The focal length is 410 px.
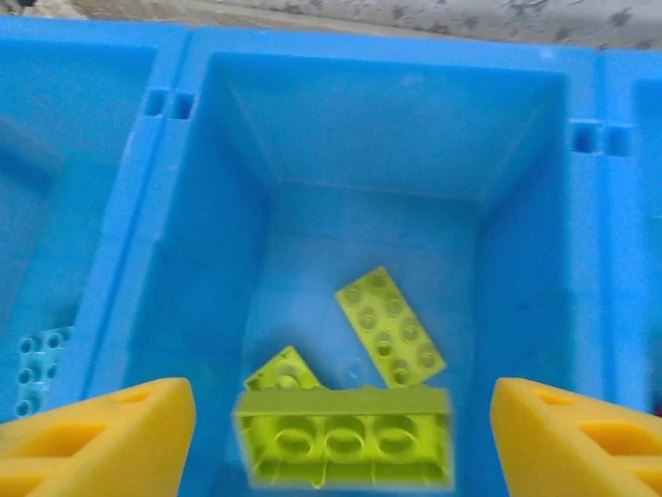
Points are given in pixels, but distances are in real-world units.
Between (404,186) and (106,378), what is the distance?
17.9 cm

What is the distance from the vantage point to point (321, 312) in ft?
0.773

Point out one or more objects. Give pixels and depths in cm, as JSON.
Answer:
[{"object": "light blue lego", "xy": [36, 362], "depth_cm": 22.0}, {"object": "green plate", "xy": [390, 326], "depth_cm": 21.8}, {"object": "blurred green brick", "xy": [344, 441], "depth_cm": 10.9}]

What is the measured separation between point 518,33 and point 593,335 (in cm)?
24.6

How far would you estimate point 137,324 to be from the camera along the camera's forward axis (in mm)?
131

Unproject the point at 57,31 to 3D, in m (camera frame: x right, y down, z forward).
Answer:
(-0.115, -0.090, 0.166)

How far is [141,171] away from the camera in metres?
0.144

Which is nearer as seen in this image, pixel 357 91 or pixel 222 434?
pixel 357 91

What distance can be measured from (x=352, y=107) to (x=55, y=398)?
15.2 centimetres

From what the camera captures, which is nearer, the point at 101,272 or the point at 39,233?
the point at 101,272

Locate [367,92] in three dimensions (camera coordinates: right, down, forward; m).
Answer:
(0.013, -0.064, 0.166)

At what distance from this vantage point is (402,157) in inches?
8.28

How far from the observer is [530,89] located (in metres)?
0.149

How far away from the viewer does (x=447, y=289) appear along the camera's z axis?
0.233 metres

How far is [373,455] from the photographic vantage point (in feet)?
0.353

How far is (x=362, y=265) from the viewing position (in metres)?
0.241

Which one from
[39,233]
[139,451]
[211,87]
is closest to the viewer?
[139,451]

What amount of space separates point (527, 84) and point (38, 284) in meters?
0.291
